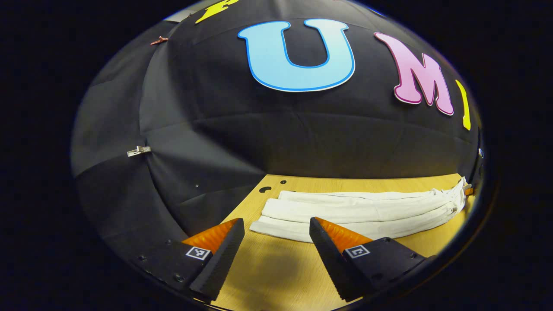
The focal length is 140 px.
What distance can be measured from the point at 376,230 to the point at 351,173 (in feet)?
0.872

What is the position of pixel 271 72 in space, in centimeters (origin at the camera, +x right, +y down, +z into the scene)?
(-1.2, -25.6, 30.1)

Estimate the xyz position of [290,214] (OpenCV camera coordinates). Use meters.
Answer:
(0.036, 0.161, 0.318)

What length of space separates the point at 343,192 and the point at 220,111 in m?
0.485

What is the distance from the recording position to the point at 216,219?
0.525 meters

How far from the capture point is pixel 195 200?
0.490 metres

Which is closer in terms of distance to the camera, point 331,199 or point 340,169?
point 331,199

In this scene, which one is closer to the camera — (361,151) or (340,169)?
(361,151)

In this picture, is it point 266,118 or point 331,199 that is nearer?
point 331,199

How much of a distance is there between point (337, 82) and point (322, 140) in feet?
0.639

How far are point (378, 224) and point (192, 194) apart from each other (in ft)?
2.120

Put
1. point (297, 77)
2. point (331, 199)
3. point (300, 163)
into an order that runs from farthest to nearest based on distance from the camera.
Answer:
point (300, 163) > point (331, 199) > point (297, 77)

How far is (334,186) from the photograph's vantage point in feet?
1.411

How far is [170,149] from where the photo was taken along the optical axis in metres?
0.421

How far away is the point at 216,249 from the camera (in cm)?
7.4

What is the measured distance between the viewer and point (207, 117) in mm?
436

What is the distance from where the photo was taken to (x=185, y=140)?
1.464 feet

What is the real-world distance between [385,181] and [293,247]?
0.410 m

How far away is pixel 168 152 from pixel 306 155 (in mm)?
518

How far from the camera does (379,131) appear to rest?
1.032ft

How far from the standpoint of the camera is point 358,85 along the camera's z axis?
264 mm

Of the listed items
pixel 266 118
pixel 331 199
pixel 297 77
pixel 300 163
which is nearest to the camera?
pixel 297 77

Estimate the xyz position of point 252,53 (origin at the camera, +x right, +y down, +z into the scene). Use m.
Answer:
(-0.068, -0.332, 0.279)
